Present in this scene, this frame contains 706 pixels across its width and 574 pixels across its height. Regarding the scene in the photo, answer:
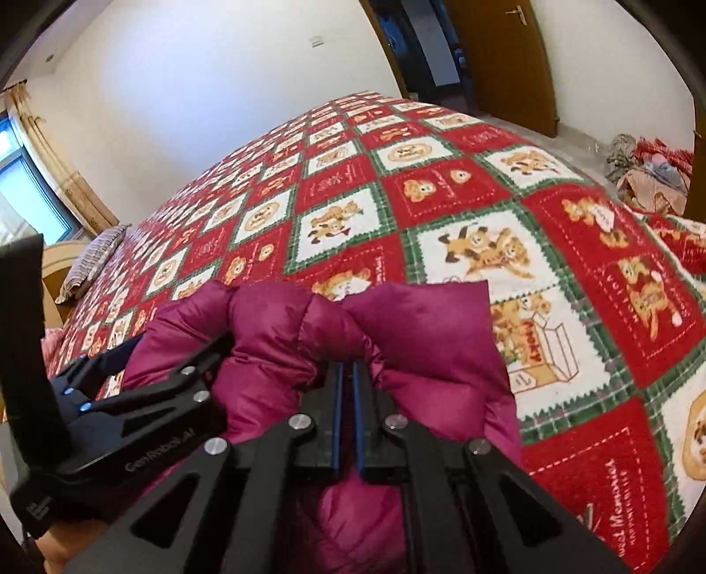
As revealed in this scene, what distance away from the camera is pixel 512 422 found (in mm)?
79

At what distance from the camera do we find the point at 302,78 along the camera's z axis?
1391 mm

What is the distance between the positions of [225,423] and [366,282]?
0.355 feet

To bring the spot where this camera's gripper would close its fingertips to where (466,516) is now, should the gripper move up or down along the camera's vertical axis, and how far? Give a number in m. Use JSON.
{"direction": "down", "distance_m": 0.021}

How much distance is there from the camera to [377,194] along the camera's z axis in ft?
0.727

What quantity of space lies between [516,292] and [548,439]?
7.1 centimetres

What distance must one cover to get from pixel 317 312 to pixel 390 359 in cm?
3.7

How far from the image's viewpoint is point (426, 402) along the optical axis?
3.77 inches

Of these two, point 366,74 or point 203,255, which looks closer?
point 203,255

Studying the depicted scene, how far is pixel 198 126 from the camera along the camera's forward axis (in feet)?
4.785

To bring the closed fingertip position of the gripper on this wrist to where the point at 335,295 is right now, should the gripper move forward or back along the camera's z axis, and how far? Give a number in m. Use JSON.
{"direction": "forward", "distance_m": 0.035}

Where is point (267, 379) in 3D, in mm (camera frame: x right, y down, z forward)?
(-33, 33, 111)

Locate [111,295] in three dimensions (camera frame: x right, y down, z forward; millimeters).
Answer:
(-584, -17, 493)

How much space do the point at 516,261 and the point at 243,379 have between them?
148 mm

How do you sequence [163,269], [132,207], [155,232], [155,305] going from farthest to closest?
[132,207], [155,232], [163,269], [155,305]

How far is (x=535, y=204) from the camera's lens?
0.141 meters

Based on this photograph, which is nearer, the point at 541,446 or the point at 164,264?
the point at 541,446

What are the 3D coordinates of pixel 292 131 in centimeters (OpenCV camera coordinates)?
(-14.7, -47.7, 64.2)

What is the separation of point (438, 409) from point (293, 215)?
0.758 ft

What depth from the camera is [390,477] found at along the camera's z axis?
0.208 feet

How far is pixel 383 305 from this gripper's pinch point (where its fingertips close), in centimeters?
4.1

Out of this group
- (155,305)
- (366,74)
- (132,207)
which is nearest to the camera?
(155,305)

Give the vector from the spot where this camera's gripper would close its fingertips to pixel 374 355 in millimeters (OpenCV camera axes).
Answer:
(12, -13, -13)

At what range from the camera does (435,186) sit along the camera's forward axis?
0.648 feet

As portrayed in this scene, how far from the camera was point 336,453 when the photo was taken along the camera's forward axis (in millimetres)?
68

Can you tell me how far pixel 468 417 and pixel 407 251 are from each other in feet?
0.347

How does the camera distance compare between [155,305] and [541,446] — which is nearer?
[541,446]
